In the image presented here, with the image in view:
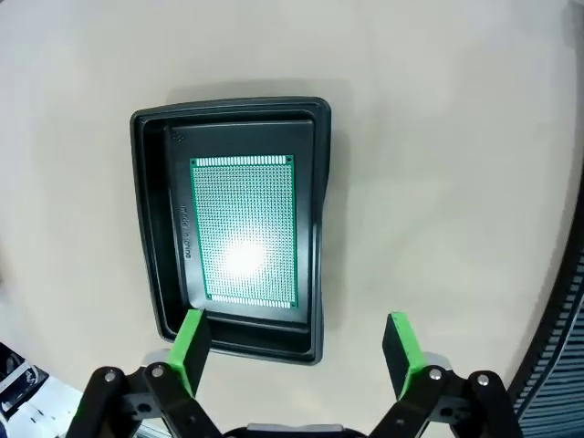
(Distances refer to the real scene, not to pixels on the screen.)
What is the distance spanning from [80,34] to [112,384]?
30.3cm

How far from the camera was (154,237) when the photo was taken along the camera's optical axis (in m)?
0.23

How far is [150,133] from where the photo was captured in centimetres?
21.5

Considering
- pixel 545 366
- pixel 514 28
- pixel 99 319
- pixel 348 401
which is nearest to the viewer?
pixel 514 28

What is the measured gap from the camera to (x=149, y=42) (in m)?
0.21

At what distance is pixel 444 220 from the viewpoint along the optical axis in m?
0.21

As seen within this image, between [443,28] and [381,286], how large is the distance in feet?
0.62

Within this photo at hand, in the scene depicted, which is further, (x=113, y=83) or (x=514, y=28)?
(x=113, y=83)

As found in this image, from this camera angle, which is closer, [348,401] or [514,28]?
[514,28]

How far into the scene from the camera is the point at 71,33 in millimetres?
222

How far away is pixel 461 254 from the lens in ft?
0.70

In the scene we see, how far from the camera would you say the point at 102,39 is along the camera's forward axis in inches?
8.60

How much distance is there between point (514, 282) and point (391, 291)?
102mm

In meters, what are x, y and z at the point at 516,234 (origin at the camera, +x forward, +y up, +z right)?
(0.200, -0.004, 0.165)

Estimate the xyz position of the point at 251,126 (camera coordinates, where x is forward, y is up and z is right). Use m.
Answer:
(0.217, 0.071, -0.028)

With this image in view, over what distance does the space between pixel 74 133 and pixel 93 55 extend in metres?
0.08

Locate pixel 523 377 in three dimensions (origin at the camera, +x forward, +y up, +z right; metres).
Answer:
(0.219, -0.134, 0.209)

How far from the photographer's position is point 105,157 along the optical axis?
0.25m

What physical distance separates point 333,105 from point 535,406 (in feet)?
1.09

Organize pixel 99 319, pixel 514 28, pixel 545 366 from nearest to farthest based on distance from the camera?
pixel 514 28 < pixel 545 366 < pixel 99 319

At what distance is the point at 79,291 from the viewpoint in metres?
0.32

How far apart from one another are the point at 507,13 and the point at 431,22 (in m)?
0.06
